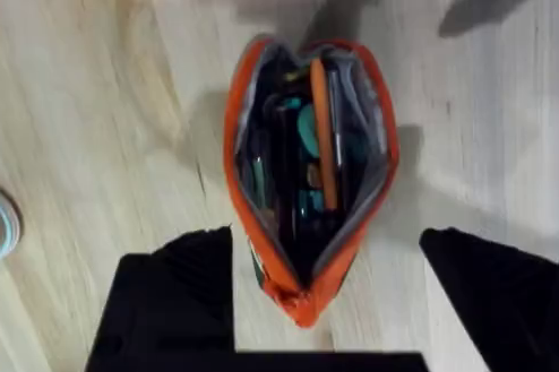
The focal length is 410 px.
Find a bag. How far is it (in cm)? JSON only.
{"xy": [311, 145], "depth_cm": 30.4}
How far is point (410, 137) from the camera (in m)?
0.335
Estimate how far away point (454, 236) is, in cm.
20.2
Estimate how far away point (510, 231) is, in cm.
35.1
